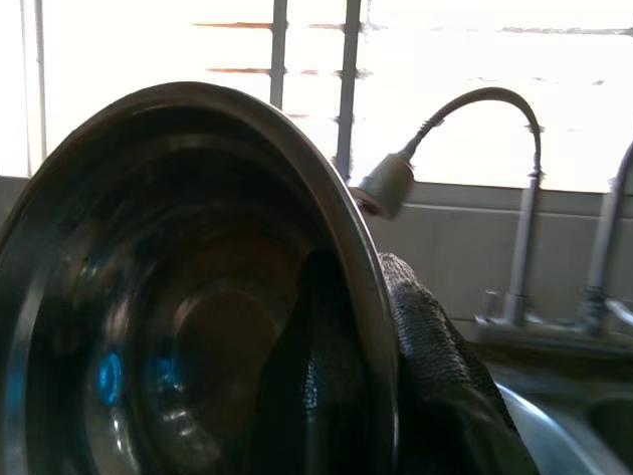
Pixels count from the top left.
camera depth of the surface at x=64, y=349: 0.138m
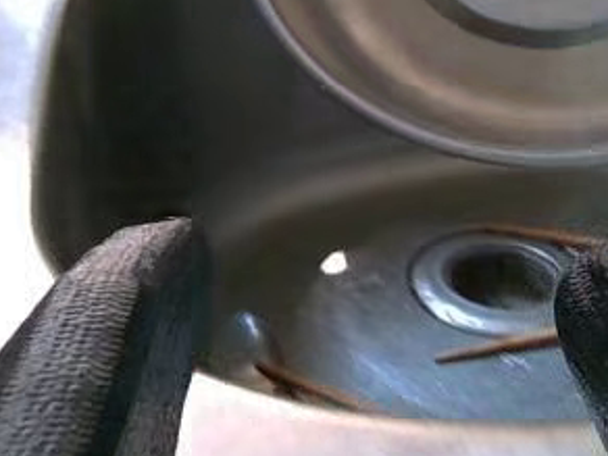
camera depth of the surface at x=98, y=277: 0.086m
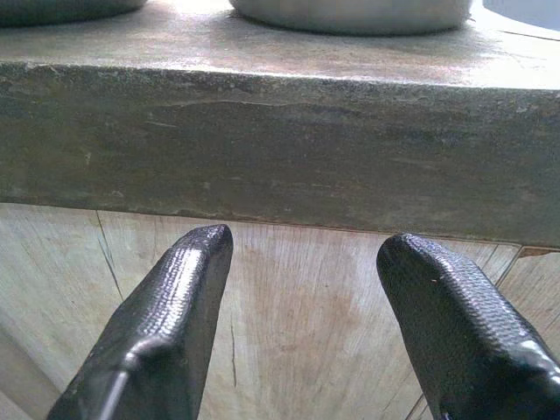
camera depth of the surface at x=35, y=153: 0.169m
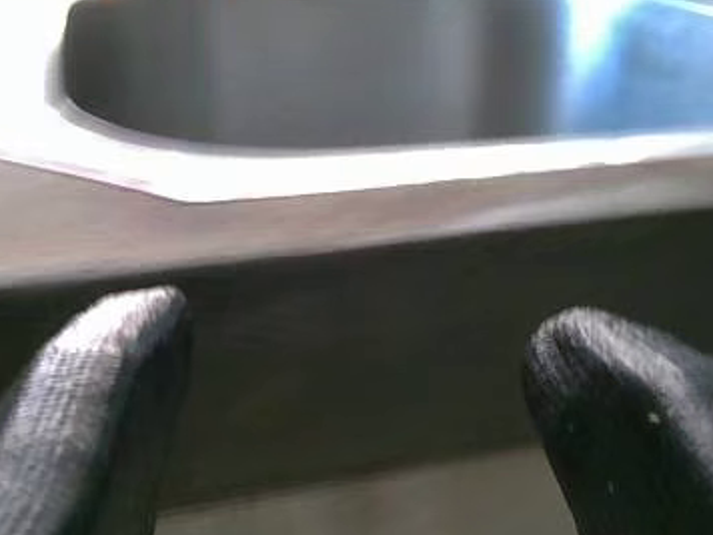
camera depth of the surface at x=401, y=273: 0.210m
